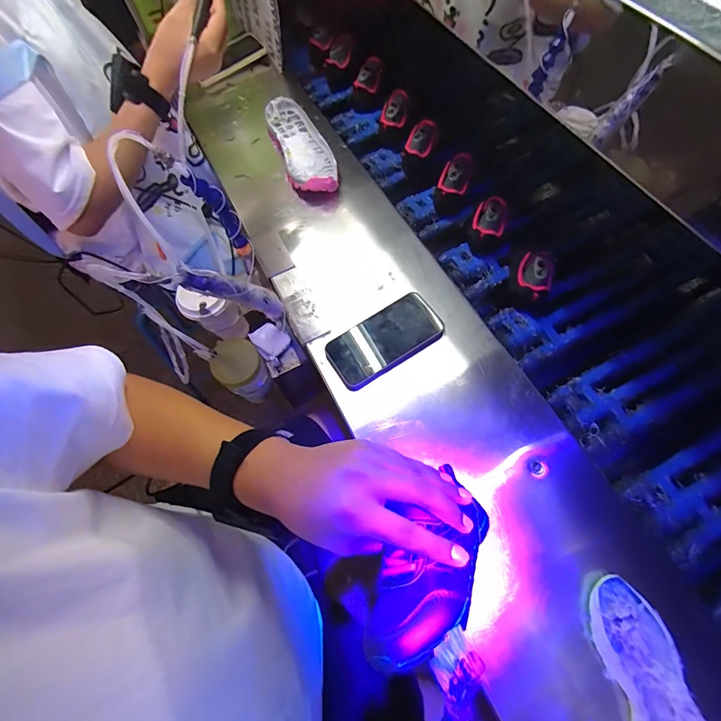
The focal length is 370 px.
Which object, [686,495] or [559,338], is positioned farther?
[559,338]

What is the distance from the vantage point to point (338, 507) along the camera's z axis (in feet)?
0.815

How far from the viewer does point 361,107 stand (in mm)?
823

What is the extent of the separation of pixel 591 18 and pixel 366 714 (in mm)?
1241

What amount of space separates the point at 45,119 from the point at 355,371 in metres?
0.489

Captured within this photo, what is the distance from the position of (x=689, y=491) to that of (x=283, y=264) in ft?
2.098

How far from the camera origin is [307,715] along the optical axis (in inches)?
14.03

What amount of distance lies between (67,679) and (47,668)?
1.3cm

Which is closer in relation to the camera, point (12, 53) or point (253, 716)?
point (253, 716)

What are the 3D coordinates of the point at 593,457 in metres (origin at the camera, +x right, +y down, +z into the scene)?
(0.308, 0.128, 0.492)

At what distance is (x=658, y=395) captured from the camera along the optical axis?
1.716 feet

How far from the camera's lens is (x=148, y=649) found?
0.246 metres

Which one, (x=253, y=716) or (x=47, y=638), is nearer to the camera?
(x=47, y=638)

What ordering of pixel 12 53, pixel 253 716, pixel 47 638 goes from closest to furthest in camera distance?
pixel 47 638
pixel 253 716
pixel 12 53

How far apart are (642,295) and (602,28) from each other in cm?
61.2

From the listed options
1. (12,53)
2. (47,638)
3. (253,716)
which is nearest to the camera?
(47,638)

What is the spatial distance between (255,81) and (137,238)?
48.8cm

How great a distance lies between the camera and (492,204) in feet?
1.894

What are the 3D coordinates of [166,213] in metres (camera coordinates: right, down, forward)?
(-0.379, -0.287, 0.729)

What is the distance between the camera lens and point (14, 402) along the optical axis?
0.774 ft

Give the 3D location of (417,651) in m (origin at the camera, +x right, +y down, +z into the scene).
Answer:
(0.034, 0.174, 0.223)

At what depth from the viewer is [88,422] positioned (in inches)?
11.63

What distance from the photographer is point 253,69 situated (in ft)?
2.829
